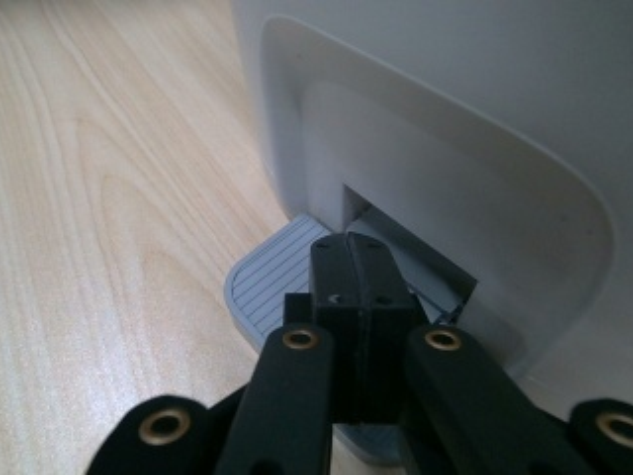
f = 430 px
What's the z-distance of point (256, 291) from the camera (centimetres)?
11.4 cm.

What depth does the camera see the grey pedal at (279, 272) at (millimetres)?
118 mm.

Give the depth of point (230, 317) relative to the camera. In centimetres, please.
12.2 cm.

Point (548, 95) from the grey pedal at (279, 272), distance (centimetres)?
8.2 cm.

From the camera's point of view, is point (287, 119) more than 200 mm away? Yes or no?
No.

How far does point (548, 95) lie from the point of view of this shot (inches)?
1.9 in.

